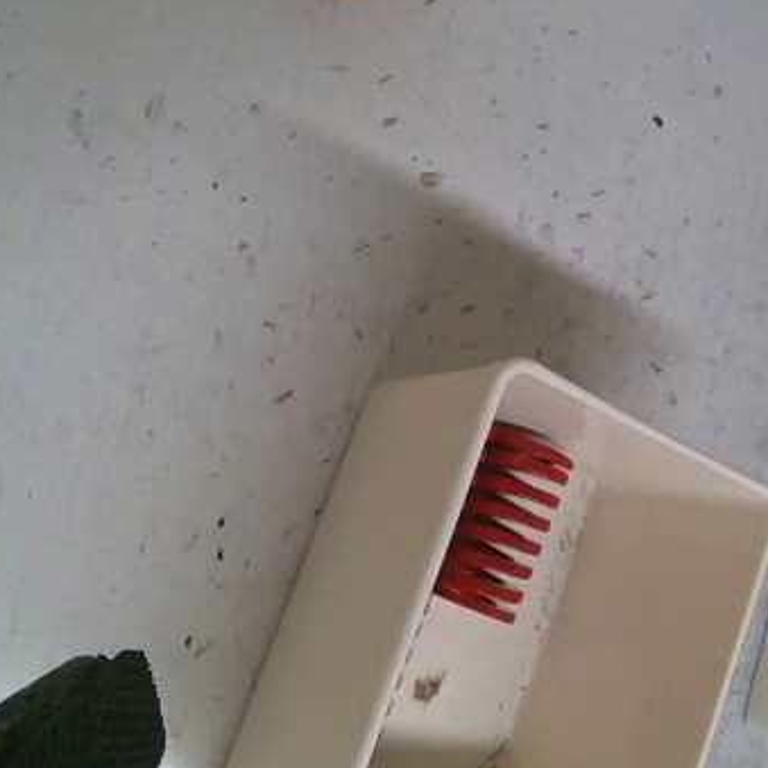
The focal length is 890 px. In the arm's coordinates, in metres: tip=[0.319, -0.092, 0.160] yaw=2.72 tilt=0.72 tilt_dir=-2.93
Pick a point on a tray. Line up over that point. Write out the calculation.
Tray: pixel (320, 640)
Where the gripper would land: (149, 512)
Error right in the image ≈ 0.033 m
Error up in the image ≈ -0.031 m
Image right, in the arm's axes = (cos(yaw), sin(yaw)) = (cos(2.72), sin(2.72)) = (-0.912, 0.409)
Image up, in the arm's axes = (-sin(yaw), cos(yaw)) = (-0.409, -0.912)
Move = error right × image right + error up × image up = 0.033 × (-0.912, 0.409) + (-0.031) × (-0.409, -0.912) = (-0.017, 0.042) m
Goal = tip + move = (0.319, -0.092) + (-0.017, 0.042) = (0.302, -0.050) m
Length of the move = √((-0.017)² + 0.042²) = 0.045 m
Lined up before moving (within 0.02 m)? 0.045 ≥ 0.02, so no
